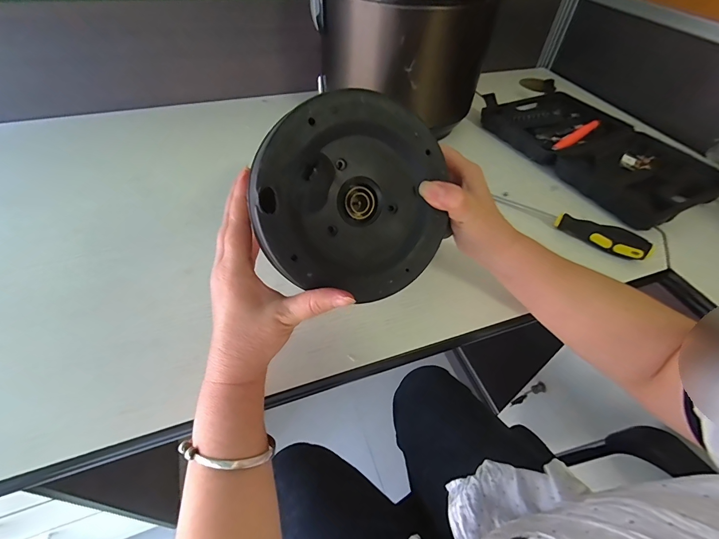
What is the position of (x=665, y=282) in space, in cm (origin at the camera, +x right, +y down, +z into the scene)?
(37.4, 1.5, 42.7)

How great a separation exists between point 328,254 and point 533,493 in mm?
393

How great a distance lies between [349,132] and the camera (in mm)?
245

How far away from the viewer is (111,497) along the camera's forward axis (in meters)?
0.58

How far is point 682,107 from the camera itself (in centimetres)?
61.6

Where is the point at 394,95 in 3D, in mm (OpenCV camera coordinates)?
(52, -256, 515)

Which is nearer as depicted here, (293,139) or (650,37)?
(293,139)

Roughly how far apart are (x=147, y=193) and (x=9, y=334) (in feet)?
0.71

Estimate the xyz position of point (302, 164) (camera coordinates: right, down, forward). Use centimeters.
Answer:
(-3.8, -7.0, 23.2)

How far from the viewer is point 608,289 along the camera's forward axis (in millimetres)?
325

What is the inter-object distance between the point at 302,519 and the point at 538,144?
639 mm

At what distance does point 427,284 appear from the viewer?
388 mm

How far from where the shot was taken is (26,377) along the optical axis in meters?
0.30

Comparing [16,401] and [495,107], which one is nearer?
[16,401]

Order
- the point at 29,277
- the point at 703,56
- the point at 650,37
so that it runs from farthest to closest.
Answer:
the point at 650,37 > the point at 703,56 > the point at 29,277

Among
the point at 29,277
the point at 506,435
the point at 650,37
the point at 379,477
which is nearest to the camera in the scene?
the point at 29,277

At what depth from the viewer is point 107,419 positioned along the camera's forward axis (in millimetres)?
284

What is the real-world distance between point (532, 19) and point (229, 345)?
3.038 ft

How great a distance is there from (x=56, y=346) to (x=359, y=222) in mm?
306

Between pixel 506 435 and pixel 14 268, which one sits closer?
pixel 14 268

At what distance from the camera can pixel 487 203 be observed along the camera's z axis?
0.30 m

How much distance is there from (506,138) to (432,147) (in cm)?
40.7

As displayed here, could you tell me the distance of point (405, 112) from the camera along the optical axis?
0.835ft
